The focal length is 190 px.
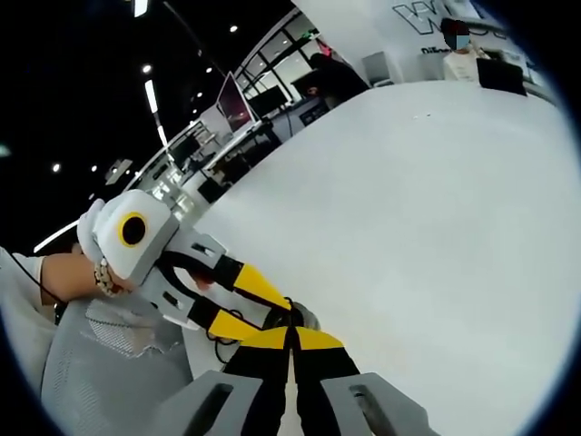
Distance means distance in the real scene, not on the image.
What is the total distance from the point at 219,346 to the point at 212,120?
18.803 ft

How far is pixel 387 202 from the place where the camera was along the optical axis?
191 millimetres

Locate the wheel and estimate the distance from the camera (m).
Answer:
(308, 316), 0.129 m

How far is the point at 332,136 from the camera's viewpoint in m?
0.431

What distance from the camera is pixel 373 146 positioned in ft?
0.963

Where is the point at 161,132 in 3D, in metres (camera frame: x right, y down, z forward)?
(-3.196, -2.399, 3.400)

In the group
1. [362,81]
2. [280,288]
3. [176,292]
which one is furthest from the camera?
[362,81]

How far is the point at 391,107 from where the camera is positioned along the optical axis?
0.406 m

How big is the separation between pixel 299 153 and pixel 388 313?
43.4 cm

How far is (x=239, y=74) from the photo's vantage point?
10.663ft

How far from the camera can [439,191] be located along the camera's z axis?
0.518 ft

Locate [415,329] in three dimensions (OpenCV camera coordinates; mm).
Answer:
(82, 66, 97)

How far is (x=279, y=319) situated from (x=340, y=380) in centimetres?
9.2

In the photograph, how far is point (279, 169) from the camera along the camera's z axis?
44.7 centimetres

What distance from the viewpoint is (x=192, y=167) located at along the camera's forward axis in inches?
127.29

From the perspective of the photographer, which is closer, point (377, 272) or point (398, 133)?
point (377, 272)

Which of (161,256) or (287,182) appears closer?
(161,256)

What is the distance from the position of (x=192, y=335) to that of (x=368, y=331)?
0.211 m
